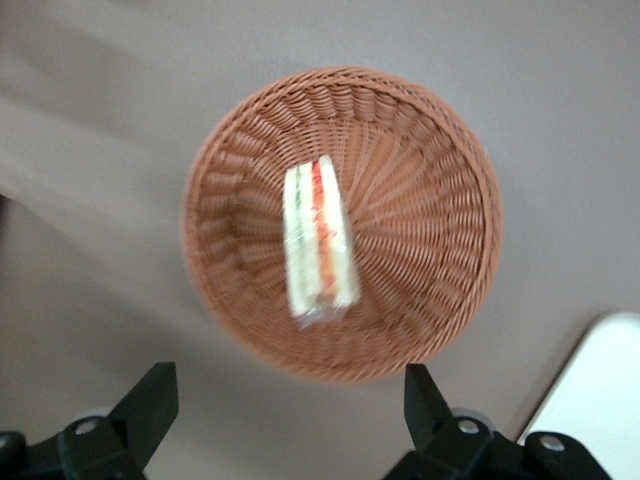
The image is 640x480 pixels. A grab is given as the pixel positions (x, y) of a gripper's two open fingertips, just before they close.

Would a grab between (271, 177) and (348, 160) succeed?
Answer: No

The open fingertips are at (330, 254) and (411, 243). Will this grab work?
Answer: No

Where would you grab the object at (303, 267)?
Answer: [[278, 252], [361, 246]]

